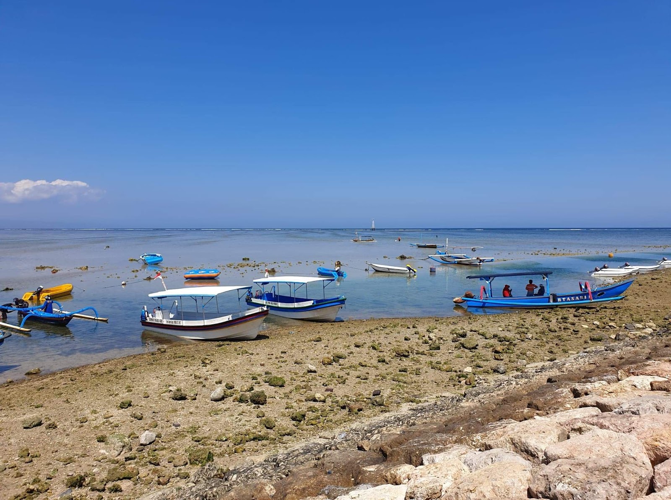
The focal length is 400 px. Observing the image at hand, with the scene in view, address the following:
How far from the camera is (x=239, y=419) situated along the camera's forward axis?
502 inches

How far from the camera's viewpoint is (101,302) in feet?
120

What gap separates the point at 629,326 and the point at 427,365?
1413cm

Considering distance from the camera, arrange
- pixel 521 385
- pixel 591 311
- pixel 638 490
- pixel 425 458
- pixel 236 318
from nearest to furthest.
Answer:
pixel 638 490
pixel 425 458
pixel 521 385
pixel 236 318
pixel 591 311

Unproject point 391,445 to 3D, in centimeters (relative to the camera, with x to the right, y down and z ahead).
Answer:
(135, 476, 962)

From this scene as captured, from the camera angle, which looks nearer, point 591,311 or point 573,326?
point 573,326

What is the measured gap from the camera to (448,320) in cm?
2752

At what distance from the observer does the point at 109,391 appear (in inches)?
606

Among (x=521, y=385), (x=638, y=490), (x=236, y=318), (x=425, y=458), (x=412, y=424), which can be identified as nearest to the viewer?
(x=638, y=490)

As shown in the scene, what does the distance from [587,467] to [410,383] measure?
1024 centimetres

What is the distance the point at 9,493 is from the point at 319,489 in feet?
25.3

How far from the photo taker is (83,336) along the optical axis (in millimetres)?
25625

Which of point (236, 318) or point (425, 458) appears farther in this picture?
point (236, 318)

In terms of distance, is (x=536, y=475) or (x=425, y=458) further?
(x=425, y=458)

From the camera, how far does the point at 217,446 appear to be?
11211mm

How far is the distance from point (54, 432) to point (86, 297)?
3135cm

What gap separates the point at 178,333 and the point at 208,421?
1323 centimetres

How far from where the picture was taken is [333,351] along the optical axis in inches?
784

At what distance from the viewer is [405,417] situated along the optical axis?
40.2 feet

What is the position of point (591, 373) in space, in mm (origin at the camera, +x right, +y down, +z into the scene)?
(8689, 4191, 13430)

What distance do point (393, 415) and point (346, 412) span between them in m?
1.55

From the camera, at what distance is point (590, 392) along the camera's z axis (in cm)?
1016

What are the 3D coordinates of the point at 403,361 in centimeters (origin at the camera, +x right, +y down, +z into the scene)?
(314, 513, 1822)
